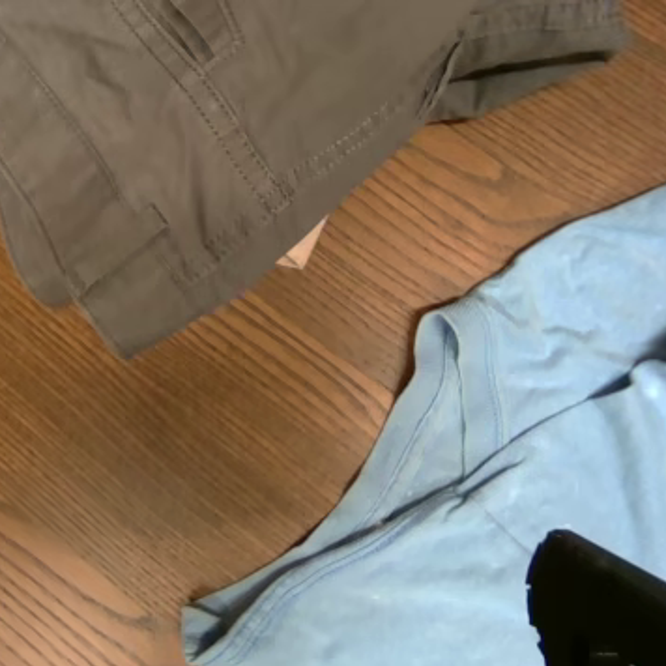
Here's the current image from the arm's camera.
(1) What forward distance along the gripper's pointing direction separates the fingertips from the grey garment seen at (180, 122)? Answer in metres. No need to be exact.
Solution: about 0.18 metres
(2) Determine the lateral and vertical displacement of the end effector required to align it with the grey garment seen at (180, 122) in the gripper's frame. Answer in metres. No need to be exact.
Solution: left by 0.03 metres and up by 0.04 metres
